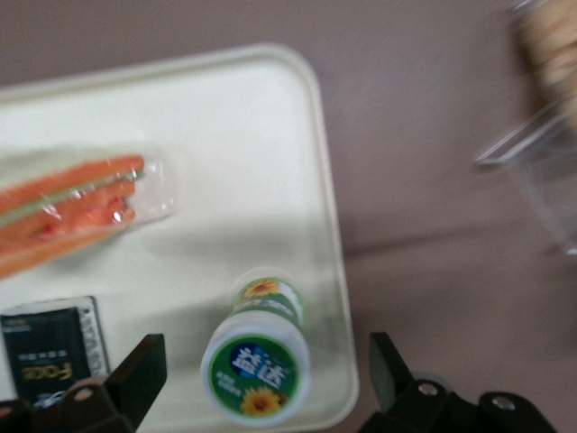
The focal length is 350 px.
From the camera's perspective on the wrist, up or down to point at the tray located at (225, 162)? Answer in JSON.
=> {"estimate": "up"}
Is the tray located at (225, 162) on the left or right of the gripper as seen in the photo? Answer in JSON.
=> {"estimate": "left"}
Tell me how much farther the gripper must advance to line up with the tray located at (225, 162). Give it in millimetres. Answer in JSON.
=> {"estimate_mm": 95}
